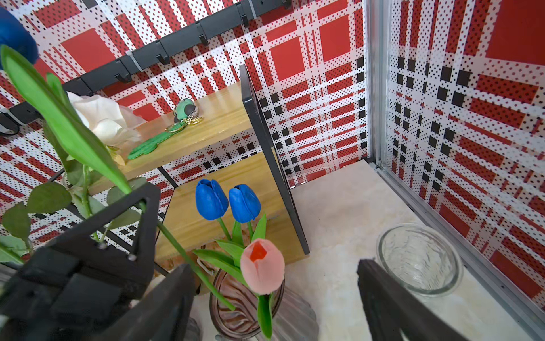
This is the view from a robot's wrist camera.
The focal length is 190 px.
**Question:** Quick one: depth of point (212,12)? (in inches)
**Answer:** 14.5 inches

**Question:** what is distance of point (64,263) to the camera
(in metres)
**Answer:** 0.108 metres

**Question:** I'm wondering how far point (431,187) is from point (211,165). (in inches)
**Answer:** 23.3 inches

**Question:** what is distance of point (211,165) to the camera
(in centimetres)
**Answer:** 58.2 centimetres

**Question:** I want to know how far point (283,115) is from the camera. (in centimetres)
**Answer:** 52.7 centimetres

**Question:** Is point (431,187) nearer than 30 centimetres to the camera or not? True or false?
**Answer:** false

